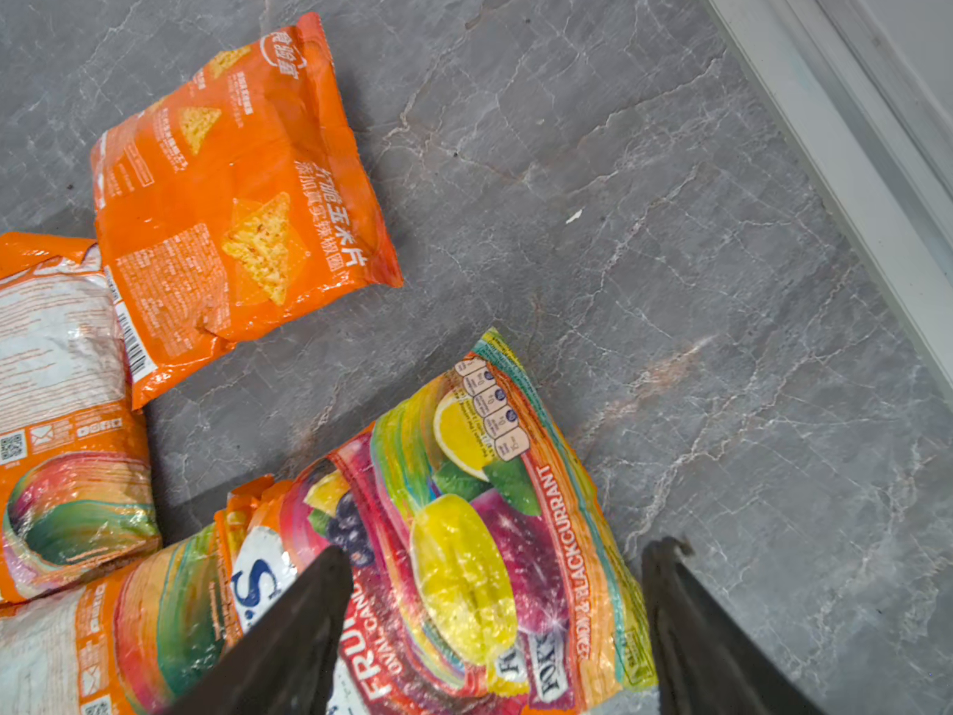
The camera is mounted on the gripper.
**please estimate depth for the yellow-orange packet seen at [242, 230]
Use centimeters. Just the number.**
17.5

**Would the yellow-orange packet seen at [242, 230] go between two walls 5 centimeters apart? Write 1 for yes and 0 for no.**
0

